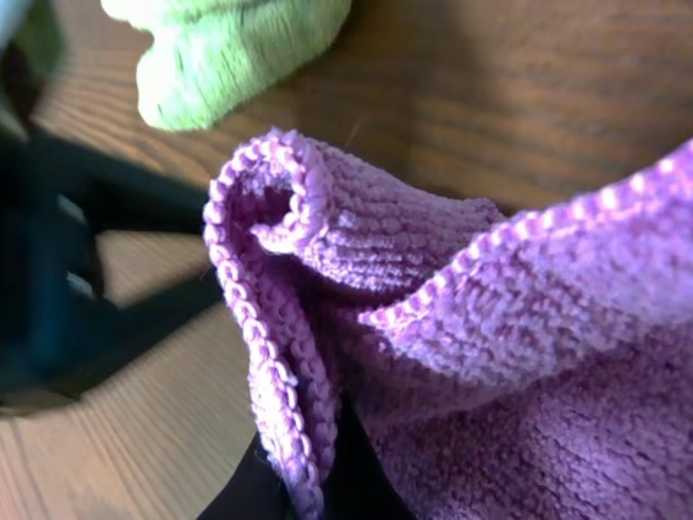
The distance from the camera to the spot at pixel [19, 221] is 10.5cm.
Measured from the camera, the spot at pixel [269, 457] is 6.6cm away.
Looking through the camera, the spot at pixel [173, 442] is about 24.1cm away.
